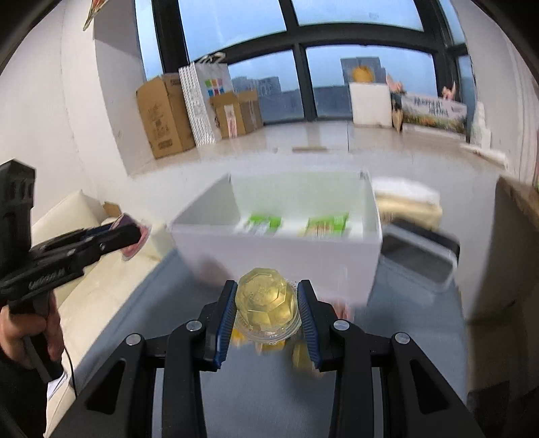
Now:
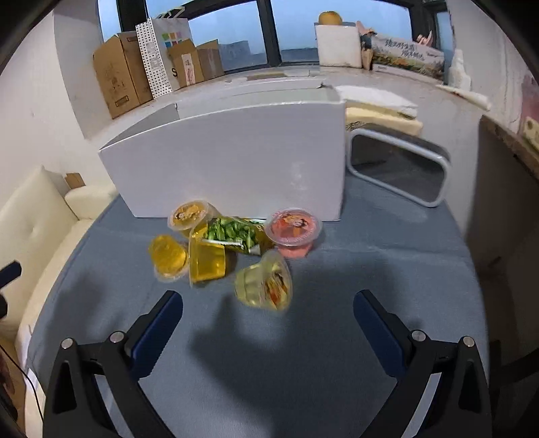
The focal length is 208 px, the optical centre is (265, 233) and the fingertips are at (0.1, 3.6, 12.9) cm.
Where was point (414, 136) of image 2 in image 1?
[434, 230]
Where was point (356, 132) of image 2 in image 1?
[387, 230]
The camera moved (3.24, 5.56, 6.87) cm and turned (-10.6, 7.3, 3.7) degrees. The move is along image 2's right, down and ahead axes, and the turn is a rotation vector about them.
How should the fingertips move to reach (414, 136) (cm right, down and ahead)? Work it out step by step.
Same point in image 1: (434, 230)
Lens distortion: too large to triangulate
Estimated depth: about 18.7 cm
Right of the camera: about 18.5 cm
Down from the camera: about -12.0 cm
Offset = (right, down, depth) - fingertips = (18.5, -12.0, 18.7) - (0.1, 3.6, 12.9) = (18.4, -15.6, 5.8) cm
Between the fingers? no
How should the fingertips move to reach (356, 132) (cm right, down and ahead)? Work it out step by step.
Same point in image 1: (387, 230)
Lens distortion: too large to triangulate
Estimated depth: about 21.1 cm
Right of the camera: about 10.9 cm
Down from the camera: about -12.1 cm
Offset = (right, down, depth) - fingertips = (10.9, -12.1, 21.1) - (0.1, 3.6, 12.9) = (10.8, -15.7, 8.2) cm
Between the fingers? no
